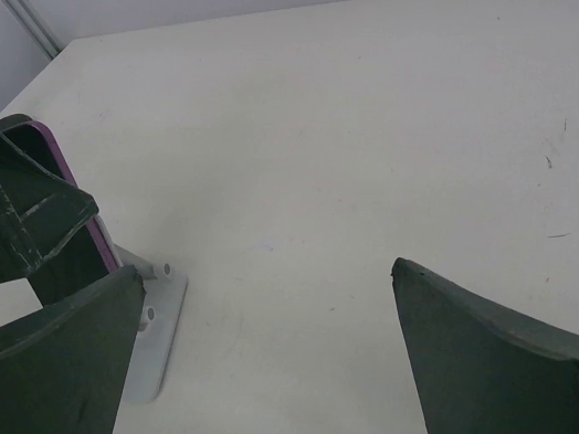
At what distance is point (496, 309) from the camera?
3.91 inches

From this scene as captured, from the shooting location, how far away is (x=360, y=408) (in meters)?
0.264

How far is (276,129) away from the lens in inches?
18.12

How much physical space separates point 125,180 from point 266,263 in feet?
0.739

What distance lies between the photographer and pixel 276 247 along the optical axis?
1.185 ft

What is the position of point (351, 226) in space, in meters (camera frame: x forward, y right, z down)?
(0.352, 0.050, 0.008)

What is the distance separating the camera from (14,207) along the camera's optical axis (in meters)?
0.195

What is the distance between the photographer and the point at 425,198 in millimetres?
350

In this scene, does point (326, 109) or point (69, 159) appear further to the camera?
point (69, 159)

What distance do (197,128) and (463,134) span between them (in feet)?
0.953

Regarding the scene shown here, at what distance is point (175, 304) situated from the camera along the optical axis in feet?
1.152

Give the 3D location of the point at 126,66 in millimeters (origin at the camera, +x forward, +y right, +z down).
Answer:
(677, -260, -240)

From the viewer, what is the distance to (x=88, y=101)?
2.094ft

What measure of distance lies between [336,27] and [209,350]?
438 mm

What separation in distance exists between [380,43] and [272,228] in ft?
0.904

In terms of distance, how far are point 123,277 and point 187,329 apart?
0.724ft

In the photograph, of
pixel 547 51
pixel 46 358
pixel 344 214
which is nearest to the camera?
pixel 46 358

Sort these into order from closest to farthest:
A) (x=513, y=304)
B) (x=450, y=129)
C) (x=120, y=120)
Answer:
(x=513, y=304) < (x=450, y=129) < (x=120, y=120)

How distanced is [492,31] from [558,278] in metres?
0.298

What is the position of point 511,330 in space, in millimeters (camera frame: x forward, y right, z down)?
(86, 44, 22)

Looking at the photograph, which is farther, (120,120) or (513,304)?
(120,120)

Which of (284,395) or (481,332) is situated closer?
(481,332)

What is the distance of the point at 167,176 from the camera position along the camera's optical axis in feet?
1.526
